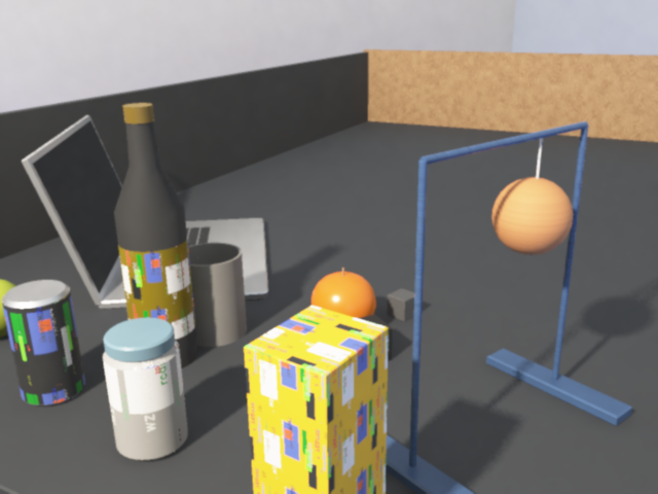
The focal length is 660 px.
Q1. Give me the range from the camera to the bottle at pixel (x=154, y=237).
A1. ~713 mm

Q2. How far is the ball at pixel (x=532, y=216) from the spot at (x=512, y=224)?
A2. ~19 mm

Q3. Camera distance of the can at pixel (x=44, y=342)?
A3. ~680 mm

